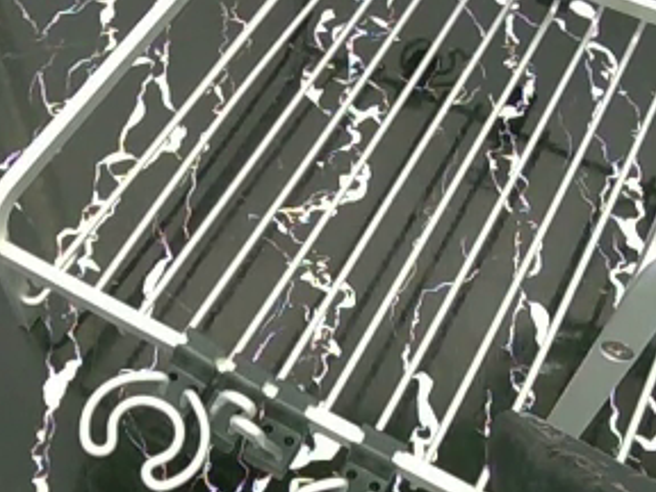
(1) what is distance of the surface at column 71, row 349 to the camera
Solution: 17.0 inches
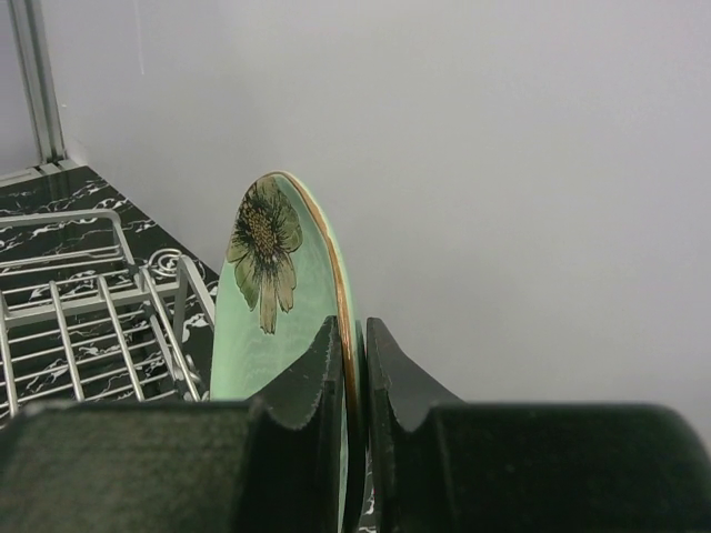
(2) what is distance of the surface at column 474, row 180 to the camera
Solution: 14.4 inches
